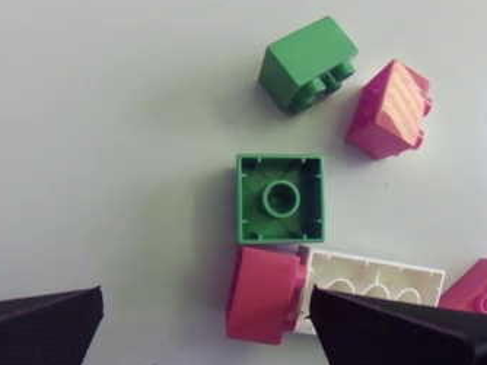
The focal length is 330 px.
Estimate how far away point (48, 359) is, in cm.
7.1
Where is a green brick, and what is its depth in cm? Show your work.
Pixel: (279, 177)
Opposite edges: (238, 199), (322, 199)
Size in pixels = 322 - 238 = 84 px
True size ≈ 3.1 cm
Depth = focal length · true size / size in pixels = 330 · 3.1 / 84 = 12.2 cm
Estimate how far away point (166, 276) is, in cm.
13.7
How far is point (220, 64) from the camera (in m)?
0.137
